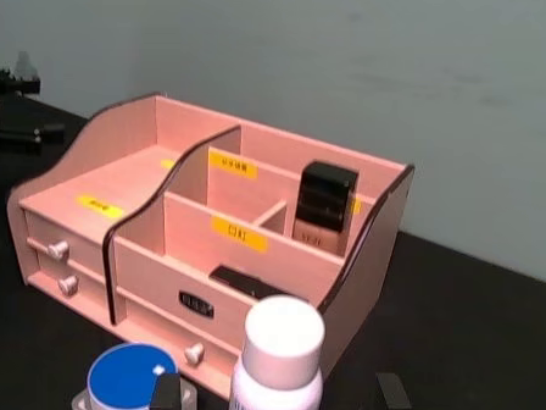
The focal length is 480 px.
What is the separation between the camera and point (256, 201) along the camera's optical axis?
41.5 centimetres

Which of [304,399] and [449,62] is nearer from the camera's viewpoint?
[304,399]

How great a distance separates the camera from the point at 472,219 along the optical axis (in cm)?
54.3

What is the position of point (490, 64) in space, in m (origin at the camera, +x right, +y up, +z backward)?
(0.210, 0.135, -0.479)

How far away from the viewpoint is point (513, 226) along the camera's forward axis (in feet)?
1.716

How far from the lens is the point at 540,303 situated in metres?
0.468

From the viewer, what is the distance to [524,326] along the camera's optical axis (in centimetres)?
43.7

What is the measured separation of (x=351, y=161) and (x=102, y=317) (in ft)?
0.807

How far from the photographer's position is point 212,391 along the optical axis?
13.49 inches

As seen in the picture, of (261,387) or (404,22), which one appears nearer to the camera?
(261,387)

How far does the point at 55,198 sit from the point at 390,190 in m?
0.274

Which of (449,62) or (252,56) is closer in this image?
(449,62)

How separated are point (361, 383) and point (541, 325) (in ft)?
0.652

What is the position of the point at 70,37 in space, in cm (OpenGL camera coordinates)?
(-32.5, 26.8, -77.0)

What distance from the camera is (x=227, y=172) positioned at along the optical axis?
0.418 metres

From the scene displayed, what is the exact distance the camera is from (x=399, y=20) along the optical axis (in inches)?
19.98

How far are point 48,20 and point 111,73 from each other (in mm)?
150

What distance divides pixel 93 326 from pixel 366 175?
0.260m

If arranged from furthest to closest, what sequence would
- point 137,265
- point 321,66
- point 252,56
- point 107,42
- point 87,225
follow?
point 107,42 > point 252,56 > point 321,66 > point 87,225 > point 137,265

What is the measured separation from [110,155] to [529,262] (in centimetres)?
45.7

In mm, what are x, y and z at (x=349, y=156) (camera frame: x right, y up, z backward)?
(64, 40, -412)

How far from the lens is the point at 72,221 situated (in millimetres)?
374

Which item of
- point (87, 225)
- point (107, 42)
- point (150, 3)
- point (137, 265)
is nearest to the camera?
point (137, 265)
